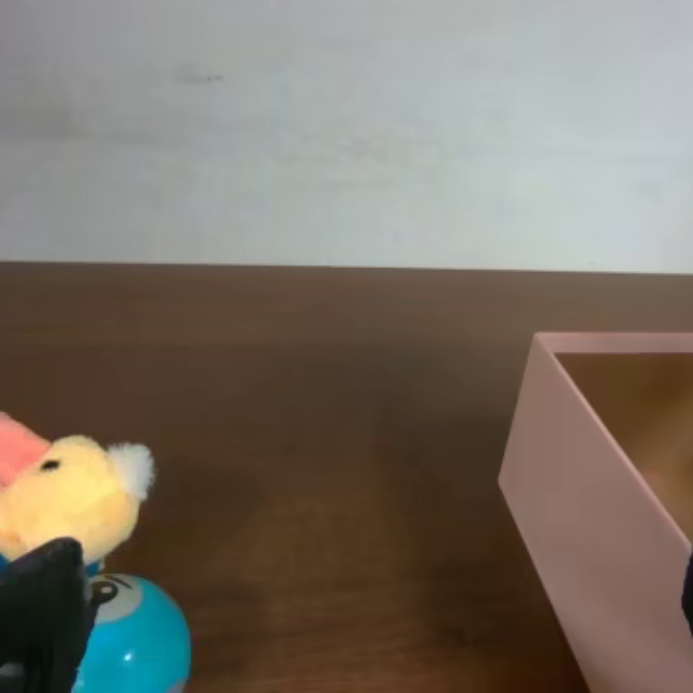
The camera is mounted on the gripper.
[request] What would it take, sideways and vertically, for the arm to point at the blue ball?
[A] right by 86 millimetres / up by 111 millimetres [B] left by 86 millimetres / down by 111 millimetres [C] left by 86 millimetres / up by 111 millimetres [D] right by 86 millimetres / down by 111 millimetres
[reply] [B]
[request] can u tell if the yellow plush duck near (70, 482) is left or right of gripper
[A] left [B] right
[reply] [A]
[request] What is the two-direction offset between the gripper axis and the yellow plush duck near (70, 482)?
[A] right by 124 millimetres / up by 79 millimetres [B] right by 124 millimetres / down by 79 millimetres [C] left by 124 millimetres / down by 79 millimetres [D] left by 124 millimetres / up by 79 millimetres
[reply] [C]
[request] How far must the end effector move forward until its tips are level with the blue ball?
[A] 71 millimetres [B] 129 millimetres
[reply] [A]
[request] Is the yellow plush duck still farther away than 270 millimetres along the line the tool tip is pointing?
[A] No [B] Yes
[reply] [A]
